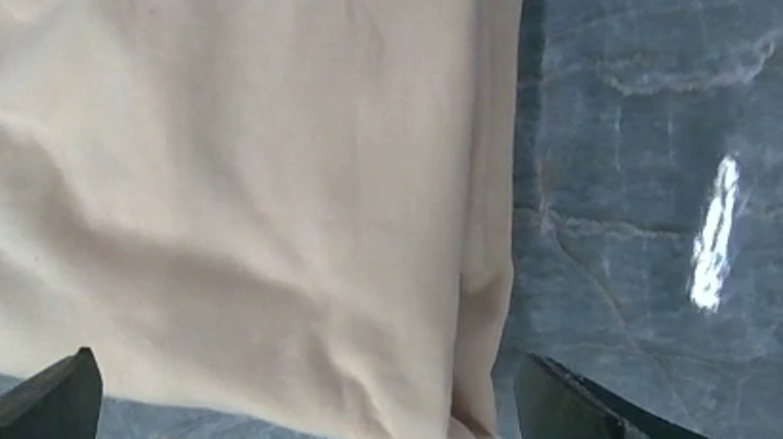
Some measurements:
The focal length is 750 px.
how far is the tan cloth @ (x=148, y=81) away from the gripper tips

102 mm.

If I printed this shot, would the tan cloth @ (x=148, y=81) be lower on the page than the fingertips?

No.

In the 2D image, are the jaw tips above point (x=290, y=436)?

Yes.

